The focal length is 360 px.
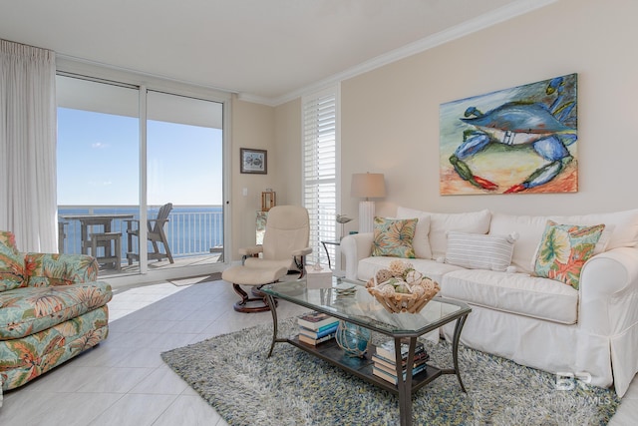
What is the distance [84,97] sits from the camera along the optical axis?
4.30 m

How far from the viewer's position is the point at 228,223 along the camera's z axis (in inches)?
212

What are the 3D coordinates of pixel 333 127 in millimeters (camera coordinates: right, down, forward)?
(195, -1154, 4781)

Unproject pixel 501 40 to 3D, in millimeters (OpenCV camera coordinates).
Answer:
(1600, -1508, 3105)

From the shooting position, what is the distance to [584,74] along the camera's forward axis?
2682 mm

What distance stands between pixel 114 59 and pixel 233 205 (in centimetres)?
237

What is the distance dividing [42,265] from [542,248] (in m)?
3.57

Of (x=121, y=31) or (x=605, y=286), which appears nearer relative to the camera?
(x=605, y=286)

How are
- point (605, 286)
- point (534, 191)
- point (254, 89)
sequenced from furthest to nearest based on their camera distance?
point (254, 89) → point (534, 191) → point (605, 286)

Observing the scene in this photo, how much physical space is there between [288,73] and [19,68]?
288cm

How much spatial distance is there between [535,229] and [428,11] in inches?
79.9

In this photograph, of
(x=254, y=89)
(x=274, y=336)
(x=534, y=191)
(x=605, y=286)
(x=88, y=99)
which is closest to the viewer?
(x=605, y=286)

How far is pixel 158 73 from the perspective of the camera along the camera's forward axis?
453cm

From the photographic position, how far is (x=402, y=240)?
3.30m

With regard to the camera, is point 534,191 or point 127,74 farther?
point 127,74

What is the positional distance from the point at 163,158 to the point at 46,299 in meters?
3.08

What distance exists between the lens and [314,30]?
3402mm

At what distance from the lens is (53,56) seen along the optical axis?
3859 millimetres

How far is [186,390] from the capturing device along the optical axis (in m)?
1.97

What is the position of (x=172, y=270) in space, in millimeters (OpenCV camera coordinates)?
(-2024, 801, 4922)

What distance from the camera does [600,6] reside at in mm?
2598

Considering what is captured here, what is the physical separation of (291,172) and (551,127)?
357cm

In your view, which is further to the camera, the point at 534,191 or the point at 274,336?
the point at 534,191
